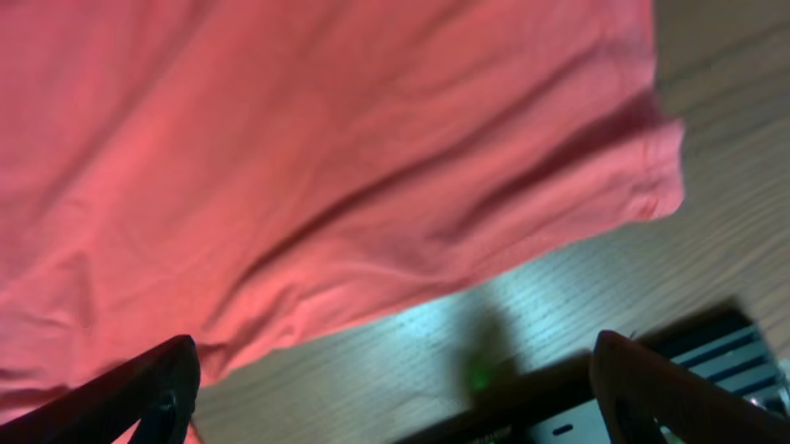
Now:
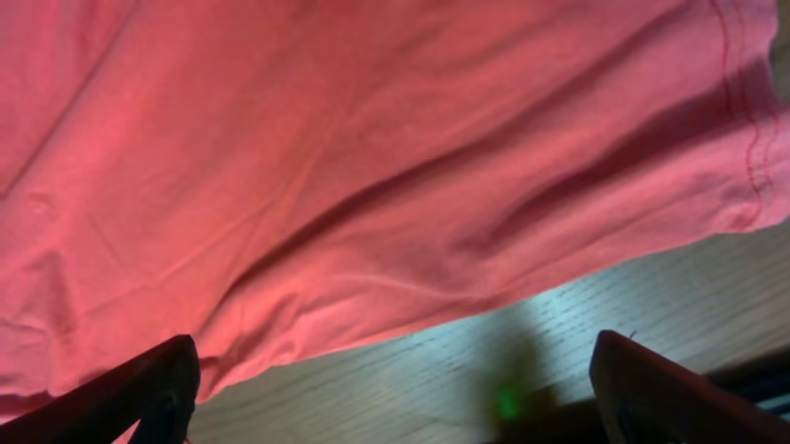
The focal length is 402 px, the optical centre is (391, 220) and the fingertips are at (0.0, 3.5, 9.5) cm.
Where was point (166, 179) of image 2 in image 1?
[186, 186]
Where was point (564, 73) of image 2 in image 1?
[507, 98]
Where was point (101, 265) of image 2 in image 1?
[124, 263]
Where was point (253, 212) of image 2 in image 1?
[261, 213]
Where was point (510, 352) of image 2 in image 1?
[478, 328]
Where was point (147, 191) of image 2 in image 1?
[170, 197]
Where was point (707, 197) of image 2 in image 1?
[619, 193]
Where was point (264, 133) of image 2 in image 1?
[273, 148]
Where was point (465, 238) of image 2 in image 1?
[437, 230]
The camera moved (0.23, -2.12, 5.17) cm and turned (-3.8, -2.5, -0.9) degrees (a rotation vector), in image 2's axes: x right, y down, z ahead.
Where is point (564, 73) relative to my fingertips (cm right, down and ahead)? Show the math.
Same point in image 1: (507, 98)
Lens distortion: small
With the camera's turn undone = (507, 98) rotated by (3.8, 2.5, 0.9) degrees = (531, 68)
Shift in x = 531 - 564 = -33 px
Pixels from centre = 531 - 391 = 140 px
Depth = (focal length * move right - pixels from centre * move ahead) / shift = (402 * 0.23 - 140 * 5.17) / (-33) = (92.46 - 723.8) / (-33) = -631.34 / (-33) = 19.1 cm
Right of the camera: about 8.4 cm
Down from the camera: about -7.1 cm
Offset = (right, down, depth) - fingertips = (8.4, -7.1, 19.1) - (0.0, 3.5, 9.5) = (8.4, -10.6, 9.6) cm
Would the fingertips close on that exact spot? no
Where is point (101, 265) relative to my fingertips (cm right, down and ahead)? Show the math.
Same point in image 1: (124, 263)
Lens distortion: small
With the camera's turn undone = (124, 263) rotated by (3.8, 2.5, 0.9) degrees = (149, 231)
Shift in x = 149 - 101 = 48 px
Pixels from centre = 149 - 391 = -242 px
Depth = (focal length * move right - pixels from centre * move ahead) / shift = (402 * 0.23 - (-242) * 5.17) / 48 = (92.46 - (-1251.14)) / 48 = 1343.6 / 48 = 28.0 cm
Right of the camera: about -20.5 cm
Down from the camera: about 3.2 cm
Offset = (right, down, depth) - fingertips = (-20.5, 3.2, 28.0) - (0.0, 3.5, 9.5) = (-20.5, -0.3, 18.5) cm
Would the fingertips close on that exact spot? no
